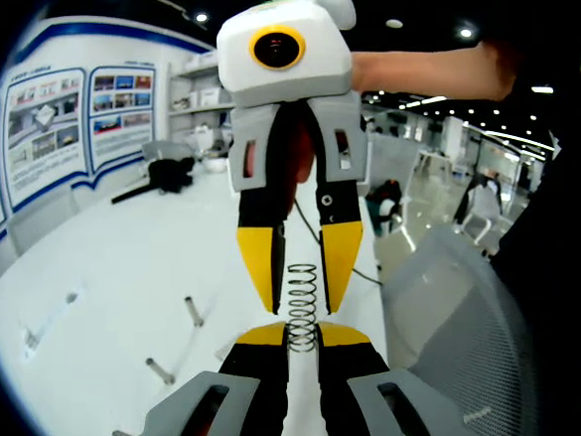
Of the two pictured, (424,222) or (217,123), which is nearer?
(424,222)

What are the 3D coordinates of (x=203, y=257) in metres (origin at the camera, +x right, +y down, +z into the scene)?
(-0.188, 0.084, 0.419)

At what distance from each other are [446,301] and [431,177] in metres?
5.460

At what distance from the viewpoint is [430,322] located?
225 mm

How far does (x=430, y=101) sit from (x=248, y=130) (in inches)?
257.94

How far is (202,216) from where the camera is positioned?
0.596 meters

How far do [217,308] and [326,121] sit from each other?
30.7 cm

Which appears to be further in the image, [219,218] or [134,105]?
[134,105]

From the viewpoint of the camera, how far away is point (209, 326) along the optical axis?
0.268 m

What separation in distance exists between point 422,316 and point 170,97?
3167mm

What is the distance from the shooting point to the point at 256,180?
114mm

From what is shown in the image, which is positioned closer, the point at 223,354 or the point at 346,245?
the point at 346,245

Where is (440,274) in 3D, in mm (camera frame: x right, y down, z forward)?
(224, 84, 249)

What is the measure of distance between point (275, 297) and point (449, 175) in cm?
599.9

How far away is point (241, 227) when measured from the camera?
111 millimetres

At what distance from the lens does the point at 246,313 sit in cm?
29.8

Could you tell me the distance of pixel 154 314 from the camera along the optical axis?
0.878ft

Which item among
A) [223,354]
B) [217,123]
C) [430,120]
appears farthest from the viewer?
[430,120]

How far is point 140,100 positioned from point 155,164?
1.709 m

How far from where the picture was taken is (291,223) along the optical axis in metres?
0.572

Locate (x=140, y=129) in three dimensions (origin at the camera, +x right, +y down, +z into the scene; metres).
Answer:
(-1.753, -1.041, 1.841)

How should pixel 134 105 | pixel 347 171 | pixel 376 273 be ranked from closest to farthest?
pixel 347 171, pixel 376 273, pixel 134 105

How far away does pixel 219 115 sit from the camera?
3.060 meters
